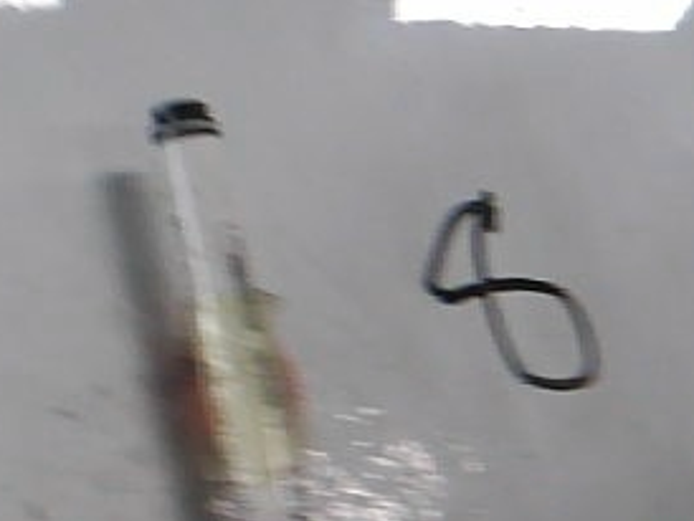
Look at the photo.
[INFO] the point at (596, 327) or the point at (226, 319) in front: The point at (226, 319)
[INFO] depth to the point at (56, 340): 265 mm
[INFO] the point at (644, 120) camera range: 437 mm
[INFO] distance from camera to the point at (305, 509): 297 mm
